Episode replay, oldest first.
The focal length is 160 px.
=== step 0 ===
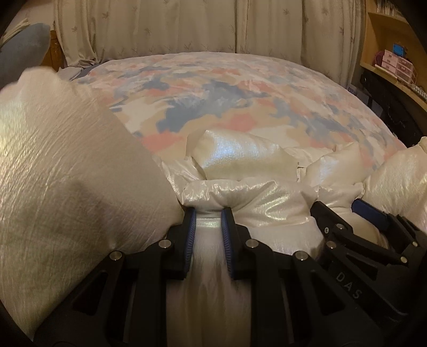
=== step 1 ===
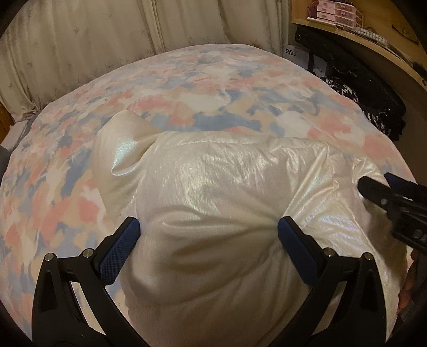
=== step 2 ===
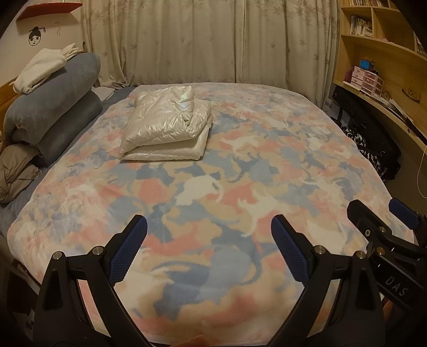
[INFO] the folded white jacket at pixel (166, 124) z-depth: 52.7 centimetres.
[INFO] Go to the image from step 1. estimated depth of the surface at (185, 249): 10.7 centimetres.
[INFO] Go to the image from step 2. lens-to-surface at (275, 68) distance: 141.9 centimetres.
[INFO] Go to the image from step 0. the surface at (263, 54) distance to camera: 102.7 centimetres.
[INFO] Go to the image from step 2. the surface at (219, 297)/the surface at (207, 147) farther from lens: The surface at (207, 147).
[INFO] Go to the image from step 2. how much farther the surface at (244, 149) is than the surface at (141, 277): 36.1 centimetres.
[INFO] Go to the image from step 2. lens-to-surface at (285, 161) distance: 59.2 centimetres.
